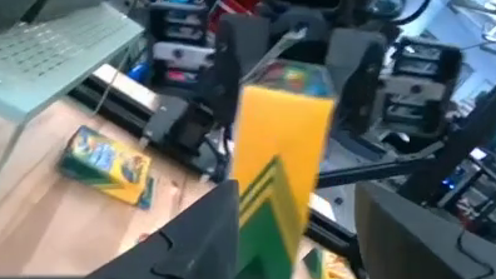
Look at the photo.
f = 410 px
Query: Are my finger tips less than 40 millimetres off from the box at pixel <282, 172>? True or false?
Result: True.
